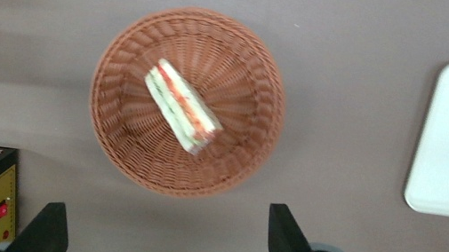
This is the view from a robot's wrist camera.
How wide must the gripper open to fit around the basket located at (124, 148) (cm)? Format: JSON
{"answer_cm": 28.9}
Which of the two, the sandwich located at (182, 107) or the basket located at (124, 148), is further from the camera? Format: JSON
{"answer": "basket"}
